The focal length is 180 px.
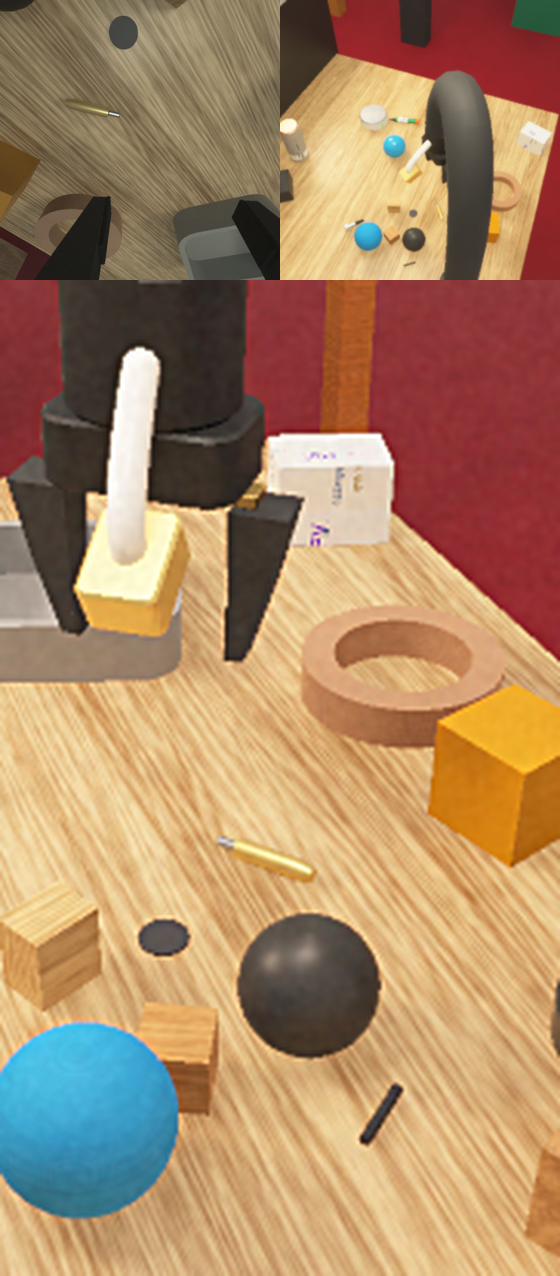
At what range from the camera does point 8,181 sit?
0.155 metres

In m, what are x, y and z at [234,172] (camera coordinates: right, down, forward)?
(0.109, 0.038, 0.214)

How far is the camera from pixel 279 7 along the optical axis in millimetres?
140

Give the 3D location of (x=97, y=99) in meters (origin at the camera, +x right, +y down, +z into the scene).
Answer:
(-0.040, -0.039, 0.166)

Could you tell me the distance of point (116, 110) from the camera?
0.172m

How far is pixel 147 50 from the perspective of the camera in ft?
0.488

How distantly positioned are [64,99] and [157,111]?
8.9 centimetres

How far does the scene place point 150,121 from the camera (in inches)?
7.04

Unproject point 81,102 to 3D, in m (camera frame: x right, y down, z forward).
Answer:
(-0.053, -0.034, 0.158)

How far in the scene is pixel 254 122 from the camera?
184 mm

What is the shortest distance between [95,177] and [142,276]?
0.236 meters

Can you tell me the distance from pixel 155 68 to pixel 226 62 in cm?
6.0

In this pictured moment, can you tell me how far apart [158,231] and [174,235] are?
0.083ft

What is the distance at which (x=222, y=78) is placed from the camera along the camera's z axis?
0.532 feet

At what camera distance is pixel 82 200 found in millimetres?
213

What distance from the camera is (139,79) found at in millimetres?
159
